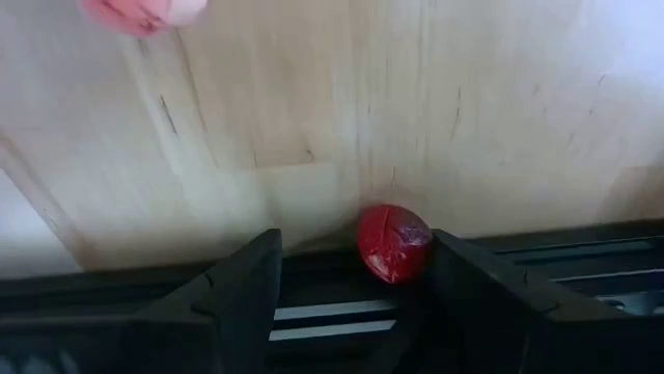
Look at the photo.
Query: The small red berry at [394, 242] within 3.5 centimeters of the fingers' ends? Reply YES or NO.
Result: YES
